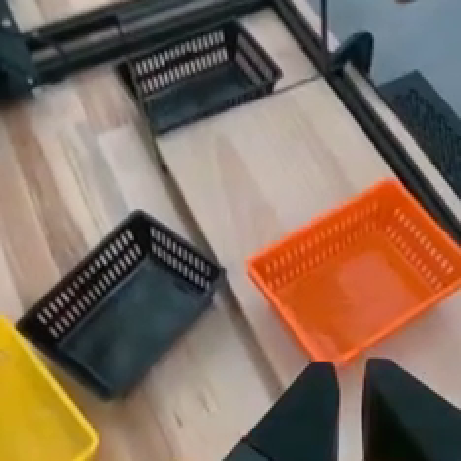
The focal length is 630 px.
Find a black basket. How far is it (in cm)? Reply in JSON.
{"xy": [211, 69], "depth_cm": 75.9}
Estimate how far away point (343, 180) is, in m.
0.633
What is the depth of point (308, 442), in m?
0.073
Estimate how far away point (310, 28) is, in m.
0.771
